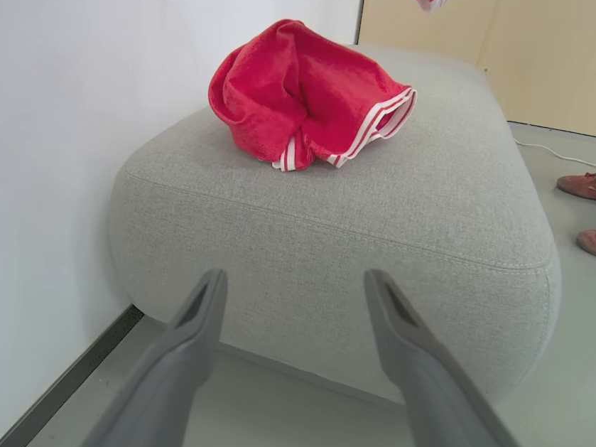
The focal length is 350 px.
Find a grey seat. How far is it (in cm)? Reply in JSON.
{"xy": [347, 219], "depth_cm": 35.4}
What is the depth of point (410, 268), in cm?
34.1
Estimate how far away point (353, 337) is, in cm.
38.7
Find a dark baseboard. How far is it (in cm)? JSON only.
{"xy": [56, 396], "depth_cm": 48.6}
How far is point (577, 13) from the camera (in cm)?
134.6
